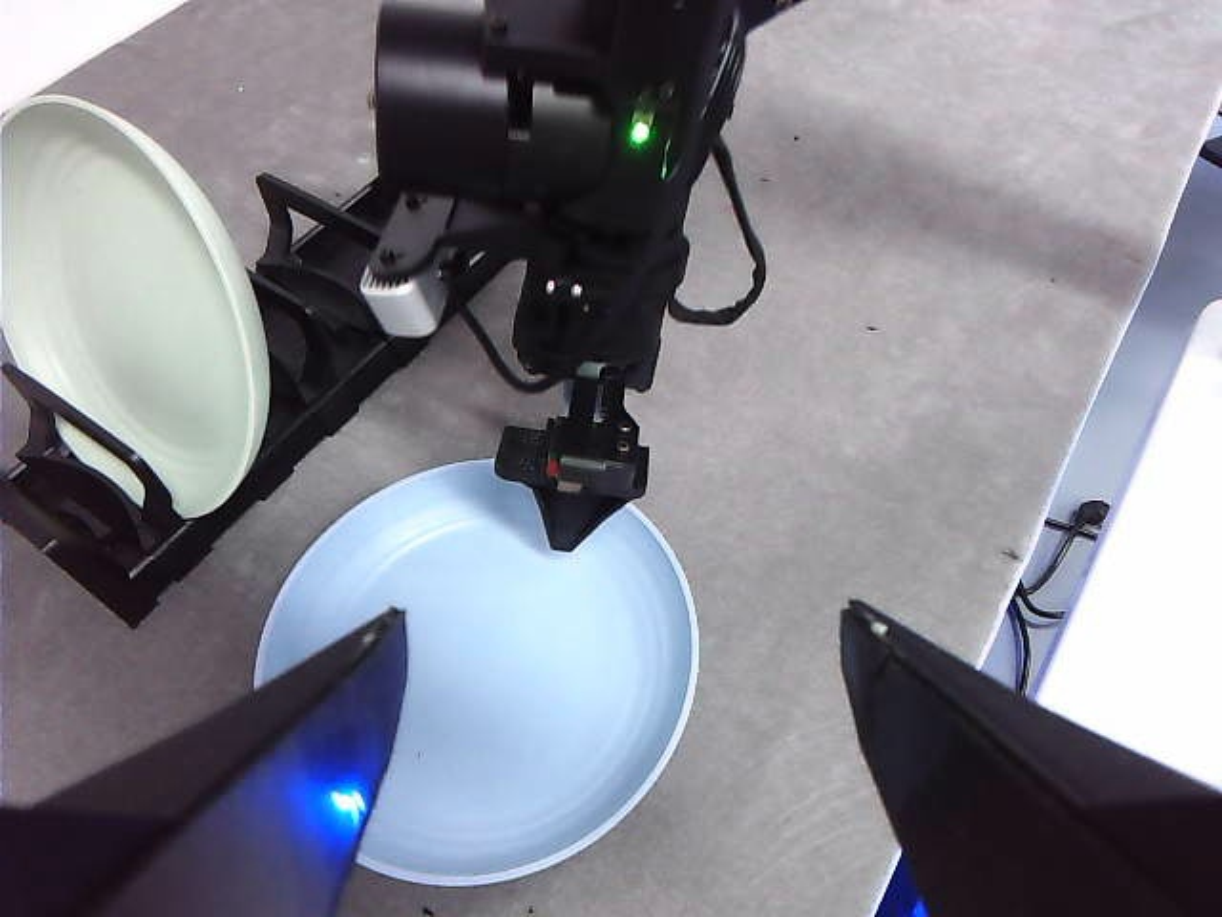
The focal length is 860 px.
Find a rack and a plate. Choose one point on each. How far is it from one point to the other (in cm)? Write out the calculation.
Rack: pixel (125, 549), depth: about 43.1 cm
Plate: pixel (554, 660), depth: about 40.7 cm
Offset across the image: about 22.0 cm
Depth offset = 43.1 - 40.7 = 2.4 cm
Total distance = sqrt(offset across the image^2 + depth offset^2) = sqrt(22.0^2 + 2.4^2) = 22.1 cm
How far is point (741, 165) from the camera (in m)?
0.609
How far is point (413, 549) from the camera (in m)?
0.440
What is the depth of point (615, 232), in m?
0.300
